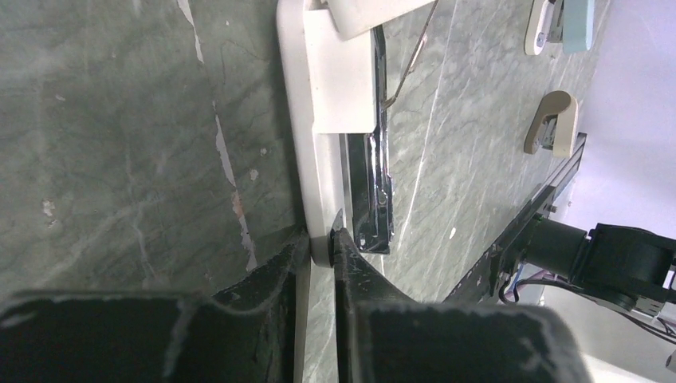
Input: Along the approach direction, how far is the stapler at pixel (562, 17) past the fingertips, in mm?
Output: 186
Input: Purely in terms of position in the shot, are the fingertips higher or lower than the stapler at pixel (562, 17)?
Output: lower
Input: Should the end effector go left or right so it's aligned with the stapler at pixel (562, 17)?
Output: right
